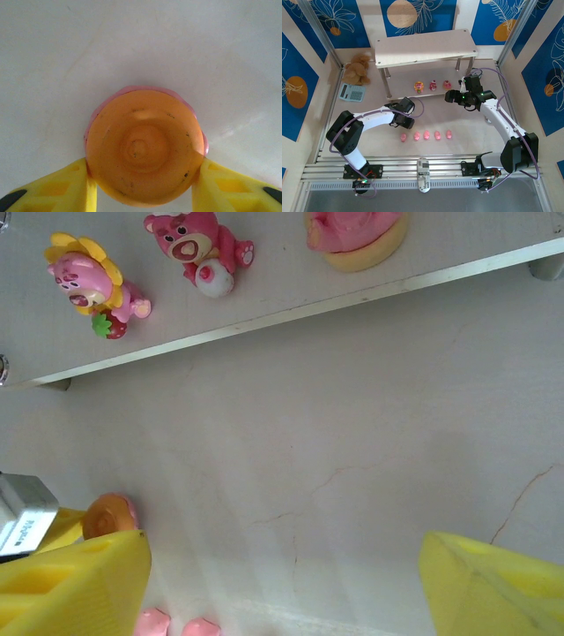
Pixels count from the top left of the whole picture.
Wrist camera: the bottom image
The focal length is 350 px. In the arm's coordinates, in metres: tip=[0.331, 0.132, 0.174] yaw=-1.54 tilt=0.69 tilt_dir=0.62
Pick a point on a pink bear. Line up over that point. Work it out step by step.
Pink bear: pixel (198, 252)
Going straight down, the gripper lands at: (382, 492)
Gap right in the picture ≈ -0.080 m
Gap up in the picture ≈ 0.138 m
Picture right, in the arm's axes = (cos(yaw), sin(yaw)) = (cos(-1.54), sin(-1.54)) = (0.031, -1.000)
Picture up, in the arm's axes = (-sin(yaw), cos(yaw)) = (1.000, 0.031)
Move = gap right × picture right + gap up × picture up = -0.080 × (0.031, -1.000) + 0.138 × (1.000, 0.031) = (0.136, 0.084) m
Target = tip + move = (0.331, 0.132) + (0.136, 0.084) = (0.467, 0.216) m
Distance to move = √(0.136² + 0.084²) = 0.160 m
Lined up before moving (within 0.02 m)? 0.160 ≥ 0.02, so no
